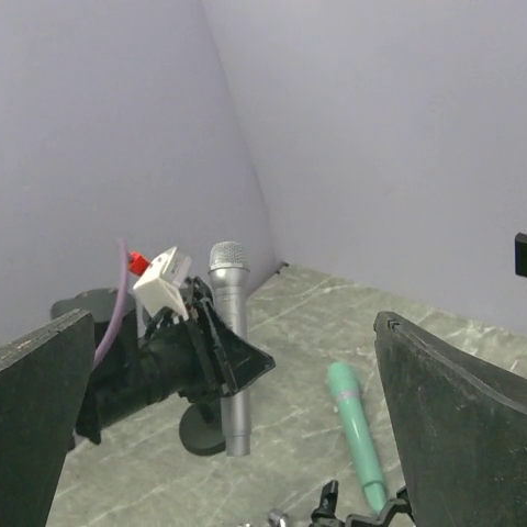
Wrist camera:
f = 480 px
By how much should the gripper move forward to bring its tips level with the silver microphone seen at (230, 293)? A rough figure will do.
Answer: Ignoring sideways offset, the silver microphone seen at (230, 293) is ahead of the fingertips along the tool axis by 234 millimetres.
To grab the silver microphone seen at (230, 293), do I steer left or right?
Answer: Measured against the claw, the silver microphone seen at (230, 293) lies left.
